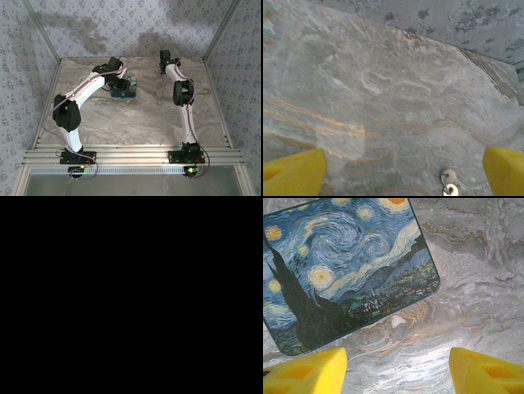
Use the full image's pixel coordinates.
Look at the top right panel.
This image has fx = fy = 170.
### sideways offset the key @ (450, 185) vs gripper
Report lengths in meters. A rough figure will do.
right: 0.04m

### what's the forward distance to the key @ (450, 185) from the fingertips along the tool axis
Report lengths in meters. A rough figure will do.
about 0.03m

